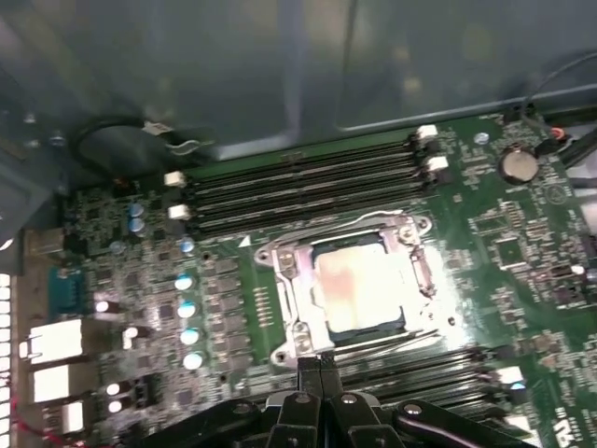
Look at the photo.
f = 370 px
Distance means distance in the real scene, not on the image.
- What is the direct line distance between point (88, 194) and point (82, 133)?
- approx 2.6 inches
- Report the depth value at point (120, 152).
- Close to 7.8 inches.
- Next, the distance between point (120, 152) and point (348, 335).
- Roughly 6.1 inches.
- I need the actual distance from point (58, 138) to point (358, 59), not the on-screen one.
- They're about 5.6 inches apart.
